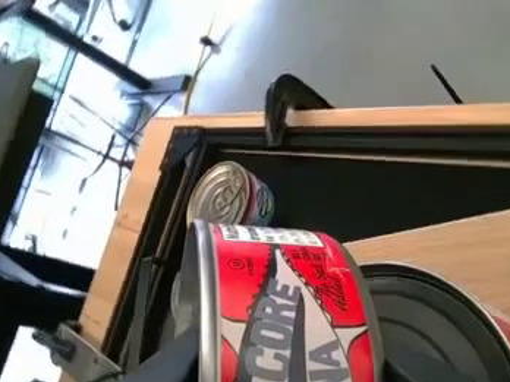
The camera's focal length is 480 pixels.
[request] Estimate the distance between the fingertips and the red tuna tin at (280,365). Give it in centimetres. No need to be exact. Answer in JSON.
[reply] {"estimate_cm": 3}
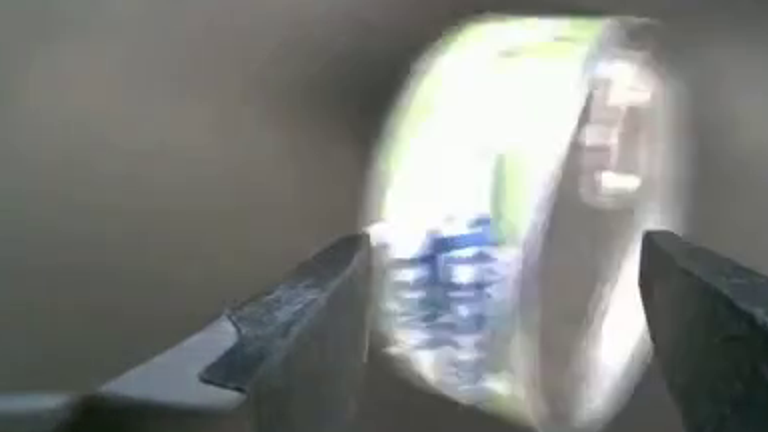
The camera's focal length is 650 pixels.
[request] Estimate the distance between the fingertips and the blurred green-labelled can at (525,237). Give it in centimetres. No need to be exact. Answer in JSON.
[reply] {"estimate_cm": 1}
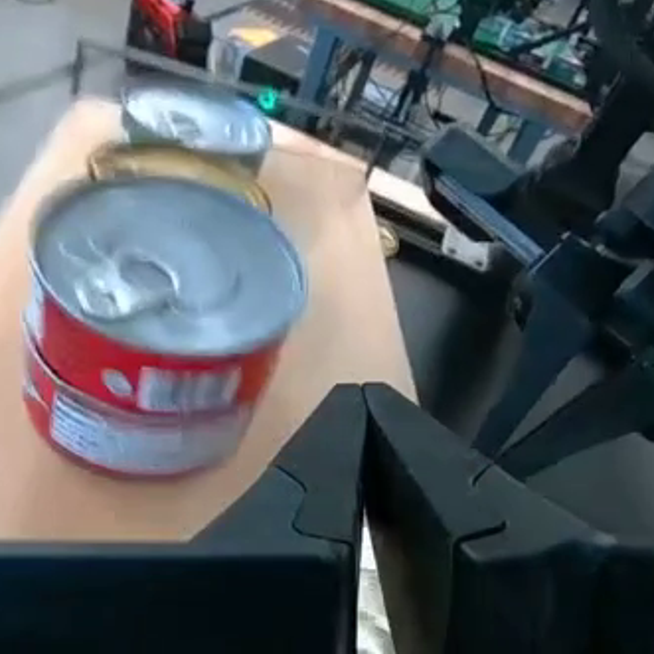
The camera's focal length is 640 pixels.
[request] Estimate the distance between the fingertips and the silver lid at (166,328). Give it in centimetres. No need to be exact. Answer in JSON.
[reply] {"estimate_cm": 9}
